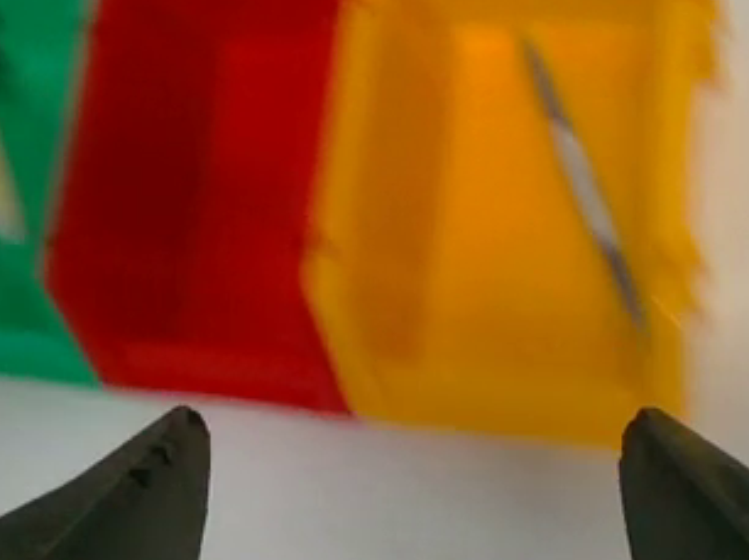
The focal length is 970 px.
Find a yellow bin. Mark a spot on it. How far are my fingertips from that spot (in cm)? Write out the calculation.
Where the fingertips would meet: pixel (415, 433), depth ≈ 14.9 cm
Yellow bin: pixel (461, 292), depth ≈ 38.0 cm
Ahead = object depth − fingertip depth = 38.0 − 14.9 = 23.1 cm
Right of the fingertips ≈ 1.5 cm
Down from the fingertips ≈ -1.9 cm
Total distance = √(ahead² + right² + down²) = √(23.1² + 1.5² + (-1.9)²) = 23.2 cm
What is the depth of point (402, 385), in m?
0.337
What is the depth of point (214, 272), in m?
0.429
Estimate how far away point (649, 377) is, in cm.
29.3
